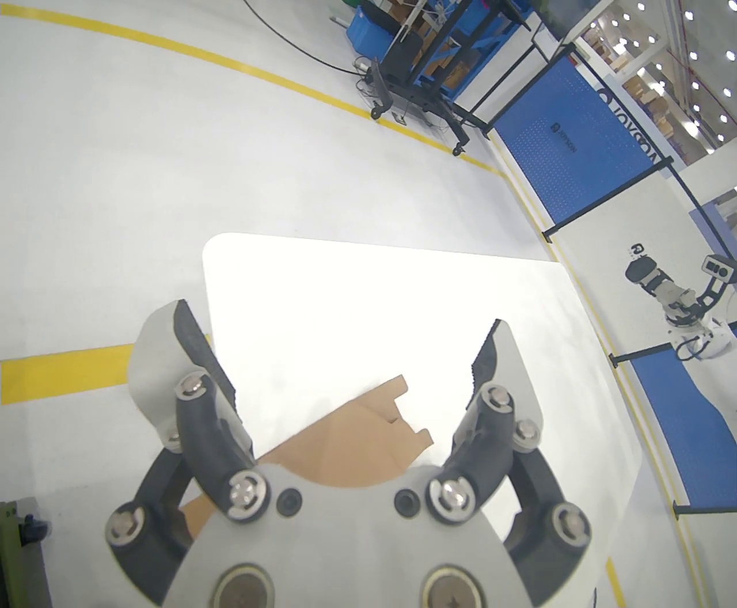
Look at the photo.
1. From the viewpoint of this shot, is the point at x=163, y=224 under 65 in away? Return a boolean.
True
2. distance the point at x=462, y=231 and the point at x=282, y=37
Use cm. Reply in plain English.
The estimated distance from the point at x=282, y=37 to the point at x=462, y=231 is 181.6 cm.
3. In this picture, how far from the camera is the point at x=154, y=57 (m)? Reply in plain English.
The estimated depth of the point at x=154, y=57 from the camera is 1.114 m.
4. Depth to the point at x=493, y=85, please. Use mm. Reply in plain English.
Measured from the camera, the point at x=493, y=85 is 2753 mm away.
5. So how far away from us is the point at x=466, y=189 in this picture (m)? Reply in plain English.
Relative to the camera, the point at x=466, y=189 sits at a depth of 2.282 m.
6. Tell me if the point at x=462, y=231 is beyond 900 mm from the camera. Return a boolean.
True
